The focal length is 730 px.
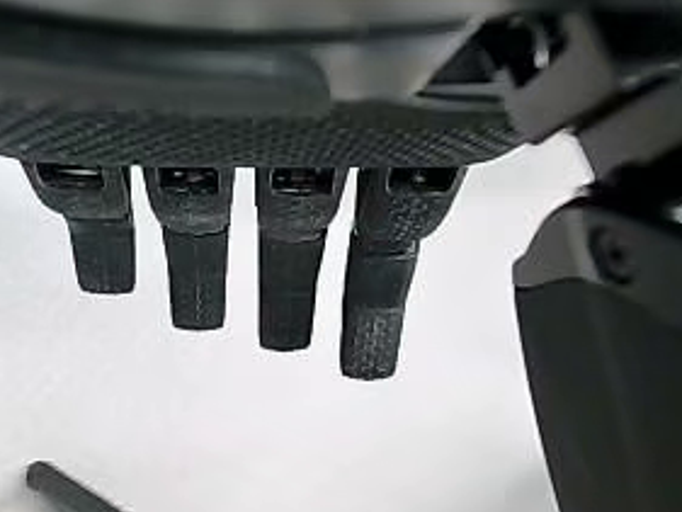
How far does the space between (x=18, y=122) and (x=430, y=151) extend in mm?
47

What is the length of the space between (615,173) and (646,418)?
0.075ft

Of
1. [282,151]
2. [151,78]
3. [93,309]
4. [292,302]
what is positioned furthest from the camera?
[93,309]

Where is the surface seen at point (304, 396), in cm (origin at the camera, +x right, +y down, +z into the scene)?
(-5.0, 19.6, 102.4)

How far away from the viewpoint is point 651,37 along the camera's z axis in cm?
6.3

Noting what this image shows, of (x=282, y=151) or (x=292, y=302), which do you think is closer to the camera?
(x=282, y=151)

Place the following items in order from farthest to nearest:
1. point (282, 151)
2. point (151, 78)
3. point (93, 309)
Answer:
point (93, 309)
point (282, 151)
point (151, 78)

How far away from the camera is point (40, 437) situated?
692mm

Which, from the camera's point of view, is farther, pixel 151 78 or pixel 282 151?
pixel 282 151

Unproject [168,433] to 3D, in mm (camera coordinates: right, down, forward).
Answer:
(-201, 205, 828)

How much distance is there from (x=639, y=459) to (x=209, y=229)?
0.095 metres

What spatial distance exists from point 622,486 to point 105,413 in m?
0.743

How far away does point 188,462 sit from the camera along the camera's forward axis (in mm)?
857

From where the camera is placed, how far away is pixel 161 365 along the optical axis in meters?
0.806

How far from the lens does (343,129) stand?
0.283 ft

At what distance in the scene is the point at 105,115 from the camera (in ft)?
0.263

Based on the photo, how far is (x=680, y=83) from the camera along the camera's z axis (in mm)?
63

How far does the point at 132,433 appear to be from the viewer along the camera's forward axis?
2.568 feet

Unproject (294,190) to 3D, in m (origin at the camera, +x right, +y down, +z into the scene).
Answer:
(-0.008, -0.011, 0.125)

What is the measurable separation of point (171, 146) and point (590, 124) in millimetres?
45

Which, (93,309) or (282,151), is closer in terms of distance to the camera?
(282,151)

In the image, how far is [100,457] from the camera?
75.1cm

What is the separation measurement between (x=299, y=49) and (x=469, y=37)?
0.050ft
